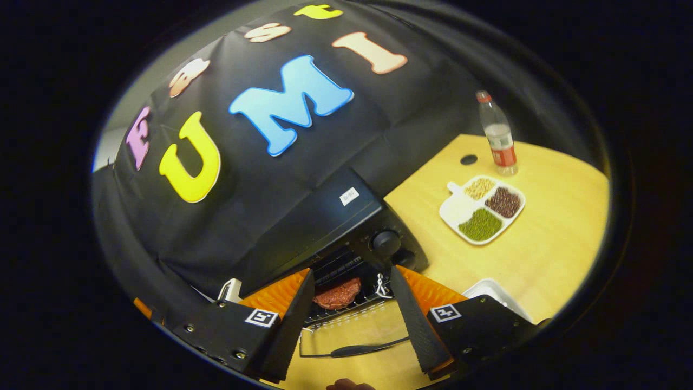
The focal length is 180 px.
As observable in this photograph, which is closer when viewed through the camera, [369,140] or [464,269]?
[464,269]

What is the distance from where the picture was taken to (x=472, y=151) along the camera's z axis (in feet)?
1.387

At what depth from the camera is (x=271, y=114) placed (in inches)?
17.14

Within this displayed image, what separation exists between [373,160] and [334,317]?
499 mm

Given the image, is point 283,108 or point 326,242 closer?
point 326,242

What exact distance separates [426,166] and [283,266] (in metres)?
0.524

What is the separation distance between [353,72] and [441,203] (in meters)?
0.522

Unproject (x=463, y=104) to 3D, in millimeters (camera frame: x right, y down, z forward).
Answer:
(471, -435, 492)

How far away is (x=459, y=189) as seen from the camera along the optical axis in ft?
1.124

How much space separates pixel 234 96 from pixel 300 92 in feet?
0.778

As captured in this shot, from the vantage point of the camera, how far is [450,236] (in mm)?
295

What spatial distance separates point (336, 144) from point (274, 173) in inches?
8.47

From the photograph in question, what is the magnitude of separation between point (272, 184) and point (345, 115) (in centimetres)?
33.3

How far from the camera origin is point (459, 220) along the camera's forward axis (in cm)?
28.9

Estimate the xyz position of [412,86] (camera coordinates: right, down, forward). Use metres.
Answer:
(0.227, -0.443, 0.457)

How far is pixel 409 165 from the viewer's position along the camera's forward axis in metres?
0.542

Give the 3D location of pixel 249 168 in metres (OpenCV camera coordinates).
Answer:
(-0.311, -0.108, 0.482)

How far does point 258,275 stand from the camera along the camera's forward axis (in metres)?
0.271

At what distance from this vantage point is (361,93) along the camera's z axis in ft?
1.486

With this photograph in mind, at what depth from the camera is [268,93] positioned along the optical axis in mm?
407

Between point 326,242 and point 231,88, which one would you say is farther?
point 231,88
